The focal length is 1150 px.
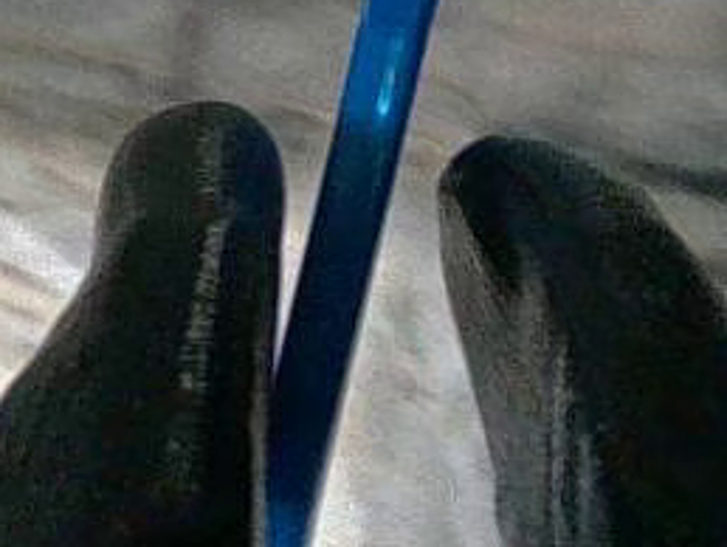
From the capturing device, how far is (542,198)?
85 millimetres

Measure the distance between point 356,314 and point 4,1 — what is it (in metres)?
0.85

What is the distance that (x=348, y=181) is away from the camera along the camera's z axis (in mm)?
98

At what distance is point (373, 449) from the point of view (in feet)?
2.42

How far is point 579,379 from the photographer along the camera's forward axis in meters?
0.07

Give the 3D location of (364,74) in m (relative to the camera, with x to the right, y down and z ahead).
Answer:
(0.000, -0.017, 0.097)

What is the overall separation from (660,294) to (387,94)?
0.03 metres

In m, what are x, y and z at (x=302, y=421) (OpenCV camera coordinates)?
(-0.005, 0.012, 0.100)

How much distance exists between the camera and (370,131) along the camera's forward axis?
97 millimetres

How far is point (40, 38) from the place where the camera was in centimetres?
86.2

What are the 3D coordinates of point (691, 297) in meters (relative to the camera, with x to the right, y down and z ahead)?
(0.020, 0.001, 0.073)

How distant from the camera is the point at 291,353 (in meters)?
0.10

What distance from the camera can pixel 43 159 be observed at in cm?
83.7

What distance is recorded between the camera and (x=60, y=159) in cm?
83.5
